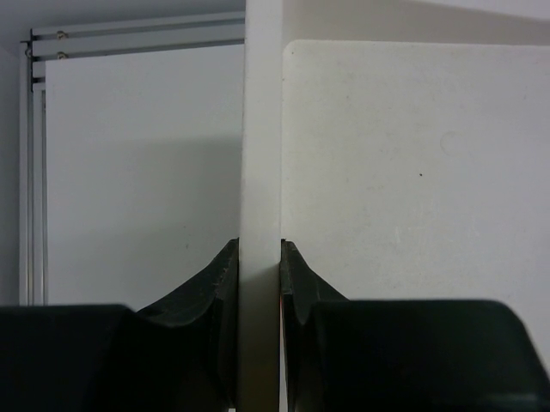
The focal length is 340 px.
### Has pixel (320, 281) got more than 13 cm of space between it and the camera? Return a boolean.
false

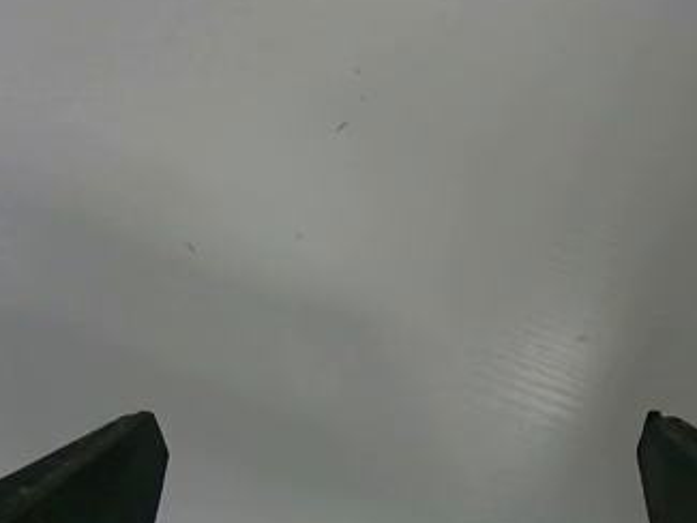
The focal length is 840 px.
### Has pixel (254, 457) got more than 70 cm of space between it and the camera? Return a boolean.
false

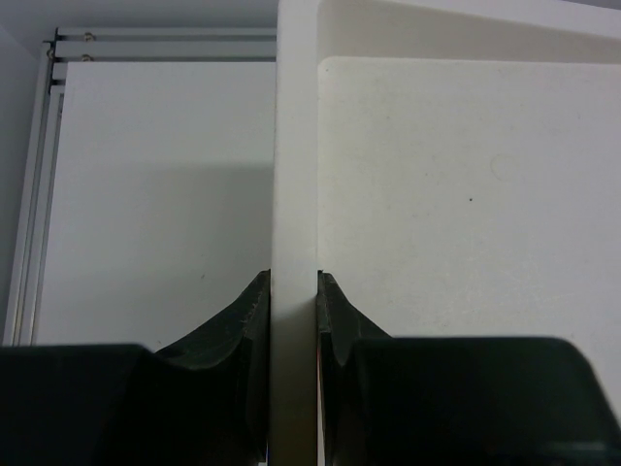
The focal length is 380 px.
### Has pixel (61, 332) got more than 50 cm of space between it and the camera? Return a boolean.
false

